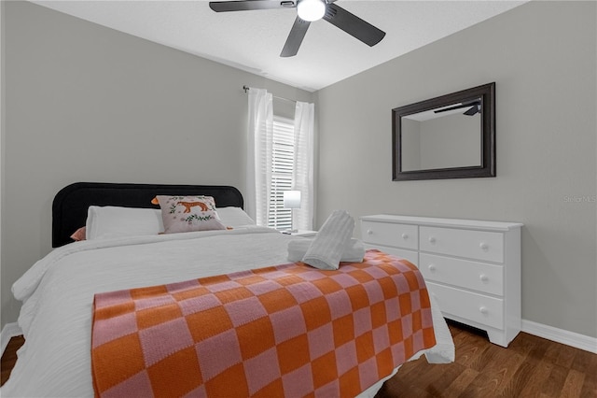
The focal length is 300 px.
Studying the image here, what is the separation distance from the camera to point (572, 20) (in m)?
2.18

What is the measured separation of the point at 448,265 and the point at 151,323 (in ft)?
7.49

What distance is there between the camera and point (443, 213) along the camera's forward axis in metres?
2.91

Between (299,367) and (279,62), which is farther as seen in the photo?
(279,62)

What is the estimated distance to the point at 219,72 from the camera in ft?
11.3

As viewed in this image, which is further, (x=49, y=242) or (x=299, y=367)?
(x=49, y=242)

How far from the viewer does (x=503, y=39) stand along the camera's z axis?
2525 millimetres

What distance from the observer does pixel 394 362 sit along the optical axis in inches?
52.6

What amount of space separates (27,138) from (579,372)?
416cm

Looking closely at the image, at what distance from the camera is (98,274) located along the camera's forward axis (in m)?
1.30

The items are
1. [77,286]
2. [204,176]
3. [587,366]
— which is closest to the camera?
[77,286]

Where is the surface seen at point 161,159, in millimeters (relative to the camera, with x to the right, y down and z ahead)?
(-1384, -402, 3049)

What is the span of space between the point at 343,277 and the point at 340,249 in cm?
21

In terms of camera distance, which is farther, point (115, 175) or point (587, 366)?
point (115, 175)

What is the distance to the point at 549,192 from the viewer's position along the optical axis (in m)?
2.26

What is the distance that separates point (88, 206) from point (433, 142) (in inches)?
127

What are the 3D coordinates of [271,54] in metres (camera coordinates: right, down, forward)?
(-0.28, -1.54, 3.22)

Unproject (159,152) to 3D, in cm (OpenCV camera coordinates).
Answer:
(-140, -46, 303)

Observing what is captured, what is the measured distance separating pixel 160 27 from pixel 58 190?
168 cm

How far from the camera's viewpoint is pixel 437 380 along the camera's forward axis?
1.72 m

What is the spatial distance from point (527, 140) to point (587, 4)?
0.97 metres

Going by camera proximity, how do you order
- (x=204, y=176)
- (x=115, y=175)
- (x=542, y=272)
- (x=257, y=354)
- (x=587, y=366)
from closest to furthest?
(x=257, y=354) → (x=587, y=366) → (x=542, y=272) → (x=115, y=175) → (x=204, y=176)

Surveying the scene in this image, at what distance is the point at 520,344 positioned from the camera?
7.16 ft
